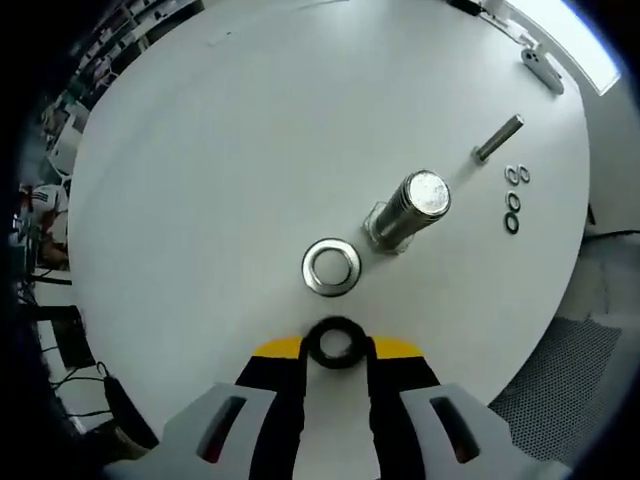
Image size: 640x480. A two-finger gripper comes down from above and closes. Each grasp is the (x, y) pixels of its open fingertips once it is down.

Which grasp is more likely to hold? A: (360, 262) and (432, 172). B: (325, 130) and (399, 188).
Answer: A

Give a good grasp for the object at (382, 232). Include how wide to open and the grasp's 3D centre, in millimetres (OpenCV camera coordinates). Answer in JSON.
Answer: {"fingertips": [[372, 159], [429, 281]], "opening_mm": 66, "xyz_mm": [33, -13, 96]}

